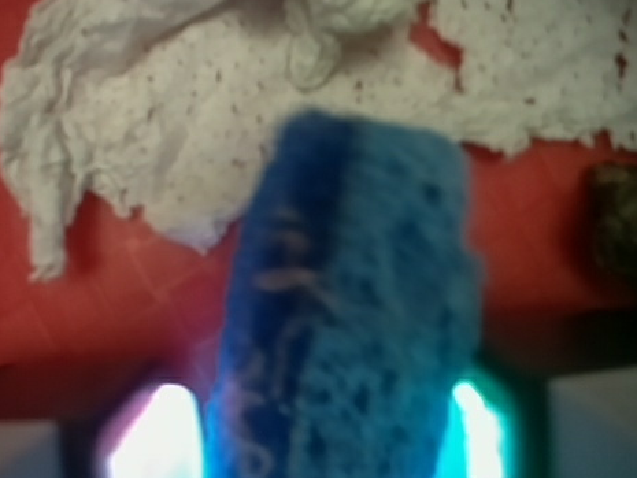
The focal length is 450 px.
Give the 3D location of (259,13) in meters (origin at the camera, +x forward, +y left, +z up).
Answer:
(0.060, 0.008, 0.031)

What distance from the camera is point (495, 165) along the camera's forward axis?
0.212 feet

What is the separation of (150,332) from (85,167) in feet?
0.08

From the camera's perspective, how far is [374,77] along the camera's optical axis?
6.2cm

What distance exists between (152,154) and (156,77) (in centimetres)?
1.1

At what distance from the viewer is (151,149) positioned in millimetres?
60

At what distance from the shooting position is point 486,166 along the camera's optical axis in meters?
0.07

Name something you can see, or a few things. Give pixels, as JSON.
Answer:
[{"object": "blue sponge", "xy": [344, 348]}]

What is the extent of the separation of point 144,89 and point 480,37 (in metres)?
0.05

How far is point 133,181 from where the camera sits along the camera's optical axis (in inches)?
2.42

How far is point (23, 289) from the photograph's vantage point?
6.4 centimetres

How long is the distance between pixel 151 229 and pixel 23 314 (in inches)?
0.93

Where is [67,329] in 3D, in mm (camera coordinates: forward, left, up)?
(65, 37, -13)

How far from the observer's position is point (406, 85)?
0.06 metres

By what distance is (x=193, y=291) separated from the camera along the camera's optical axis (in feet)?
0.21
